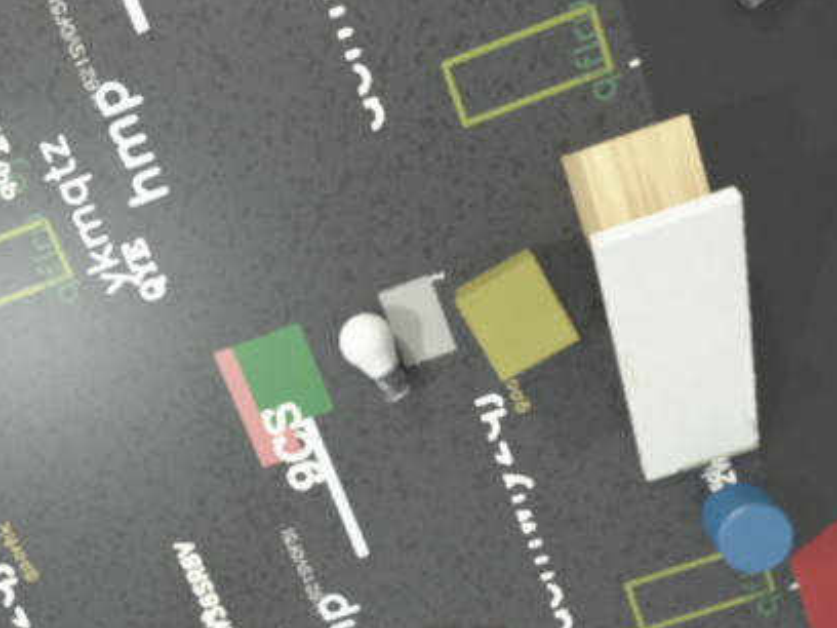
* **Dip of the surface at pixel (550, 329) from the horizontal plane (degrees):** 0
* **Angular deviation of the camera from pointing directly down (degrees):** 10
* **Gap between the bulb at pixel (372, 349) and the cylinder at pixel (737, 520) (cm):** 15.5
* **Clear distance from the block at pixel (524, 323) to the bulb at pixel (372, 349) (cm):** 3.4
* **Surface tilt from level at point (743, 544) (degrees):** 0
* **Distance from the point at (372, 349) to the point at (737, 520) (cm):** 18.3
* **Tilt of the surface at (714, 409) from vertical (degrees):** 60
